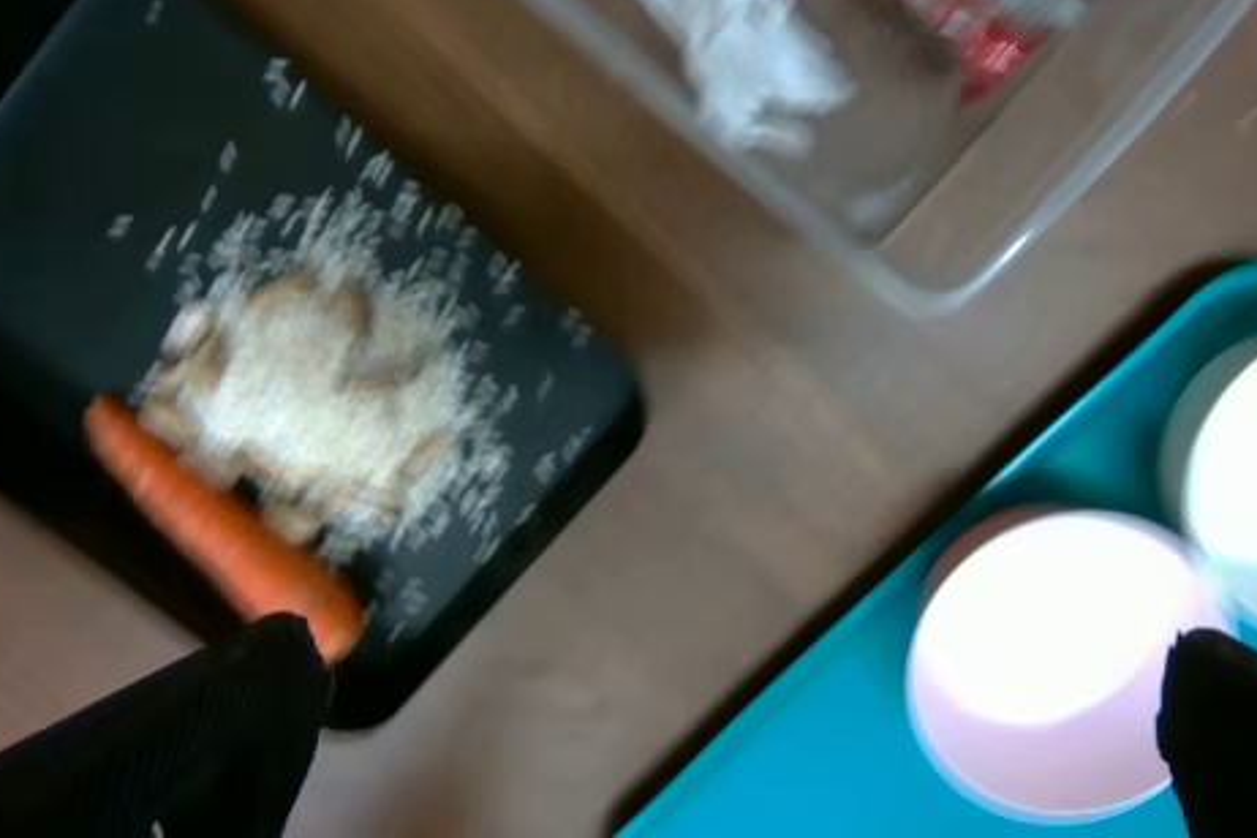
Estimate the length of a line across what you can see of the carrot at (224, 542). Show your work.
True size ≈ 12.7 cm
Edge pixels: (88, 434), (352, 644)
Apparent size = √((352 − 88)² + (644 − 434)²) = 337 px
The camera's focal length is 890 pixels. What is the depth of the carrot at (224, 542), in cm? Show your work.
Distance = focal length × true size ÷ apparent size = 890 × 12.7 ÷ 337 = 33.5 cm
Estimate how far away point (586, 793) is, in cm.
37.7
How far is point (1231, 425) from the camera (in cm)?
33.5
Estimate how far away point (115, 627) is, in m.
0.358
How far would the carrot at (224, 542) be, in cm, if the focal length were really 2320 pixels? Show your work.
Distance = focal length × true size ÷ apparent size = 2320 × 12.7 ÷ 337 = 87.4 cm
